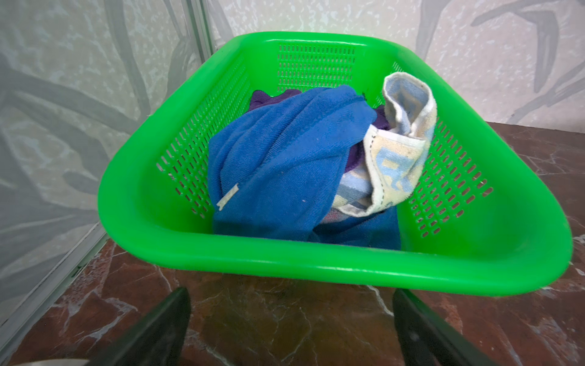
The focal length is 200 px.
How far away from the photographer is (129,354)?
2.46 inches

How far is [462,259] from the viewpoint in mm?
93

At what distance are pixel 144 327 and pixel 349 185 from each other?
0.480ft

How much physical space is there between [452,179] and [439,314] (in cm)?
10.2

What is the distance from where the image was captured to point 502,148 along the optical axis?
144mm

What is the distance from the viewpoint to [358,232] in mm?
182

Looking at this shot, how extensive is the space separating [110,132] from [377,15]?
42.7cm

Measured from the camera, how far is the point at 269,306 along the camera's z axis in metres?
0.164

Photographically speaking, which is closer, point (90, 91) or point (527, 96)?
point (90, 91)

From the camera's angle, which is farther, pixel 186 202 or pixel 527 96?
pixel 527 96

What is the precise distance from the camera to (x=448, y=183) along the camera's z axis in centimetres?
17.3

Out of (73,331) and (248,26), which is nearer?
(73,331)

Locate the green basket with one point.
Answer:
(316, 263)

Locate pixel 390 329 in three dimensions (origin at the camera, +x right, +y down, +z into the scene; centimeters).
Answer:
(7.5, 10.5, 15.6)

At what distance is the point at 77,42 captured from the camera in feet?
0.726

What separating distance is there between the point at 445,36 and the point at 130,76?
481 mm

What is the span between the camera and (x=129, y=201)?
0.106m

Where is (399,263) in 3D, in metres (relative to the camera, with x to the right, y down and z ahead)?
(0.047, 0.033, 0.089)
